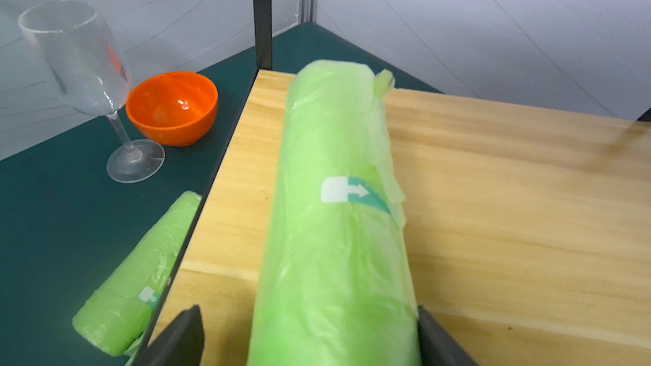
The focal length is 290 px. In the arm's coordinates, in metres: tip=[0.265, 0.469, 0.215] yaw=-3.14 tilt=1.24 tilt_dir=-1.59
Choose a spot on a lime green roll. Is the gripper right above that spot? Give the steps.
Lime green roll: pixel (333, 233)
Going straight down, the gripper lands at: (298, 328)
Offset right in the image ≈ 0.008 m
Offset up in the image ≈ 0.015 m
Image right, in the arm's axes = (cos(yaw), sin(yaw)) = (cos(-3.14), sin(-3.14)) = (-1.000, -0.002)
Image up, in the arm's axes = (-sin(yaw), cos(yaw)) = (0.002, -1.000)
Move = offset right × image right + offset up × image up = 0.008 × (-1.000, -0.002) + 0.015 × (0.002, -1.000) = (-0.008, -0.015) m
Goal = tip + move = (0.265, 0.469) + (-0.008, -0.015) = (0.257, 0.454) m
Distance to move = √((-0.008)² + (-0.015)²) = 0.017 m
Lined up (within 0.02 m)? 0.017 < 0.02, so yes
